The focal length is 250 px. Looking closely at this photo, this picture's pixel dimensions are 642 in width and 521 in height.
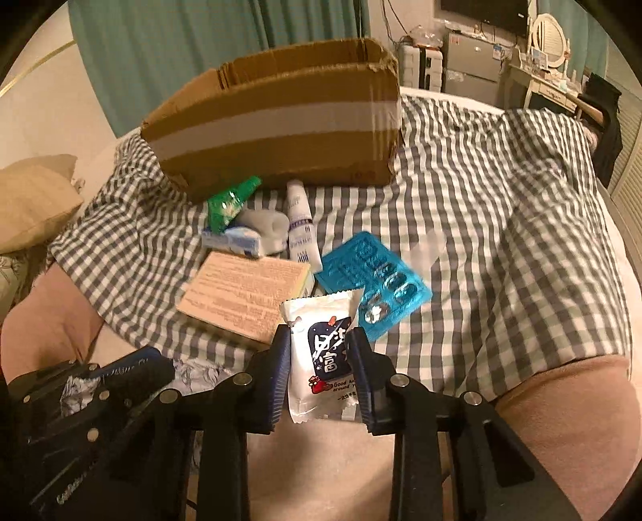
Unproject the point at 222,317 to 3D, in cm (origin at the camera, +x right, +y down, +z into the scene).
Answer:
(-7.7, 3.8, 17.9)

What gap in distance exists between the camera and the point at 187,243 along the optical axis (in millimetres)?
270

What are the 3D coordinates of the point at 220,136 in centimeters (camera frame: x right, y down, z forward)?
(-10.0, -13.2, 20.6)

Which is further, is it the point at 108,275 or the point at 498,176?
the point at 498,176

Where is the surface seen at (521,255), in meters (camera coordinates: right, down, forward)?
(0.172, -0.011, 0.160)

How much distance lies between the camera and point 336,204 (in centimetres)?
26.2

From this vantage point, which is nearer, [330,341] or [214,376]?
[330,341]

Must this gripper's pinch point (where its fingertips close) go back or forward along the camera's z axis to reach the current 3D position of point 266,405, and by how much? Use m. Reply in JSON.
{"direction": "back", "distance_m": 0.061}

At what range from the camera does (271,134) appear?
0.684 feet

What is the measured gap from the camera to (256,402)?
0.070 meters

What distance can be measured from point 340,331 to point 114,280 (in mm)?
288

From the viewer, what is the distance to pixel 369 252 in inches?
8.72

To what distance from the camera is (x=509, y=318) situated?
0.453 ft

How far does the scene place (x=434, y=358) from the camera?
16.7 cm

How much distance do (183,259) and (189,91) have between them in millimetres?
250

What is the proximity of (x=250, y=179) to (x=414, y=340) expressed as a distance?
207 mm

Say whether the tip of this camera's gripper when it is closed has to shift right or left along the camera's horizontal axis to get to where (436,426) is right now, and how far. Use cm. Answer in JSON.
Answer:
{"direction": "right", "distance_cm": 3.2}

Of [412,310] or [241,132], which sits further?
[241,132]

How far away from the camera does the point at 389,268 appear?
0.207 metres

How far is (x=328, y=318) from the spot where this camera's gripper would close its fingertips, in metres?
0.013

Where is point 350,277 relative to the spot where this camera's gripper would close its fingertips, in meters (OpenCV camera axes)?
(0.024, -0.029, 0.081)

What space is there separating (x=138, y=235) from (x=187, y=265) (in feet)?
0.371

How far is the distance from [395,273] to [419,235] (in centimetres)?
5.7

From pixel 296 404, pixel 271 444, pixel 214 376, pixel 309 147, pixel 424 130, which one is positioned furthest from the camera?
pixel 424 130

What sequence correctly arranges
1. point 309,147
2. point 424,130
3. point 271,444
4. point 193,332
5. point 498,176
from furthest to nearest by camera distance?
point 424,130 → point 498,176 → point 309,147 → point 193,332 → point 271,444

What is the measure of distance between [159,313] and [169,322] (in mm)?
23

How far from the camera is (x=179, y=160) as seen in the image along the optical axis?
0.747ft
